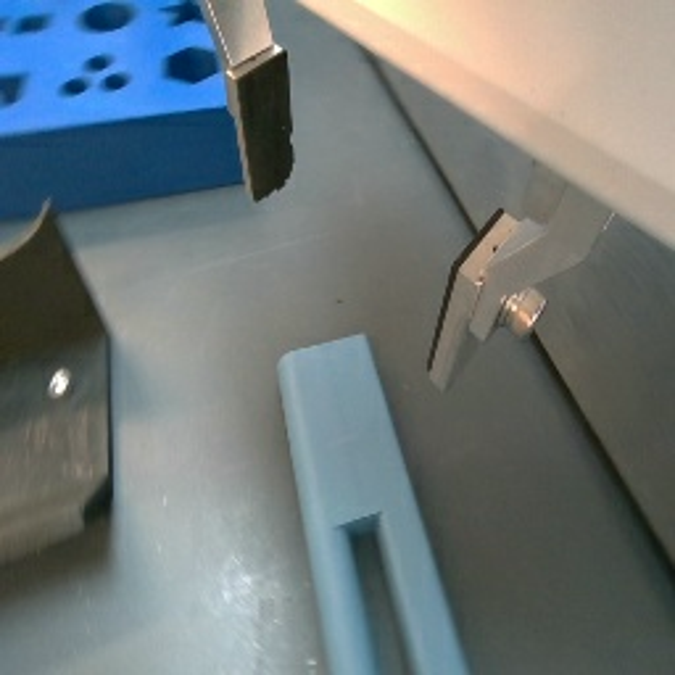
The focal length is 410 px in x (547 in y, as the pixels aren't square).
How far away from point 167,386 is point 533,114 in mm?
216

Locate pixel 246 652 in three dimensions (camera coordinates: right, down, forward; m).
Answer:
(-0.036, 0.102, 0.176)

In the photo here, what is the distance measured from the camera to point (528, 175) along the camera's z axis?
0.889 ft

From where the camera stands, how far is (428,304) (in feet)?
0.88

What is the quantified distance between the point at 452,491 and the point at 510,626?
0.05 m

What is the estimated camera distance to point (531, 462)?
0.725 ft

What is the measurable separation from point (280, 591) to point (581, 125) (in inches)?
7.06

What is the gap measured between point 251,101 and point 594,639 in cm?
22.2

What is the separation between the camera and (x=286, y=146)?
0.499 ft

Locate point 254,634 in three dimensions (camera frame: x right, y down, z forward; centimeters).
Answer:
(-3.3, 9.8, 18.0)

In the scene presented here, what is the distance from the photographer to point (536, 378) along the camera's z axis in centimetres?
24.6

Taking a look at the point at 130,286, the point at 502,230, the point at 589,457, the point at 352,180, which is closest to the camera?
the point at 502,230

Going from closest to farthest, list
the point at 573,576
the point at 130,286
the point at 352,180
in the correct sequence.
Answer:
the point at 573,576 → the point at 130,286 → the point at 352,180

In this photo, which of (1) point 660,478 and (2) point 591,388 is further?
(2) point 591,388

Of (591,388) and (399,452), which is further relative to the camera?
(591,388)

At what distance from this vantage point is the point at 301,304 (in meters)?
0.27

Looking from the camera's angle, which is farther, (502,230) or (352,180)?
(352,180)

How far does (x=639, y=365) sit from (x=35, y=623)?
30.3 cm

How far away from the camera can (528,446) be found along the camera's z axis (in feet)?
0.74

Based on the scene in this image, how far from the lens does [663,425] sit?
201 millimetres

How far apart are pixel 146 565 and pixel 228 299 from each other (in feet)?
0.41

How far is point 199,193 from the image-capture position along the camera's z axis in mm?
312

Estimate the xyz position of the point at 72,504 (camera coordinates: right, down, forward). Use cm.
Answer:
(-10.7, 5.3, 17.0)
